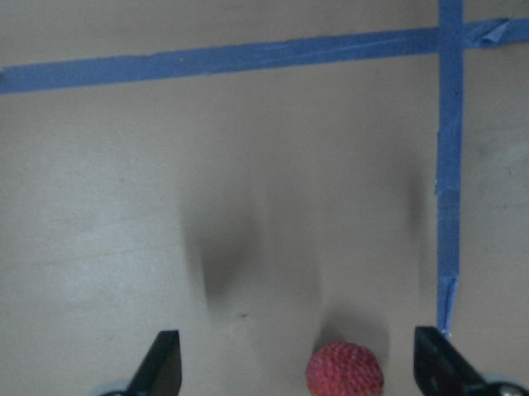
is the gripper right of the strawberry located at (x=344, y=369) no
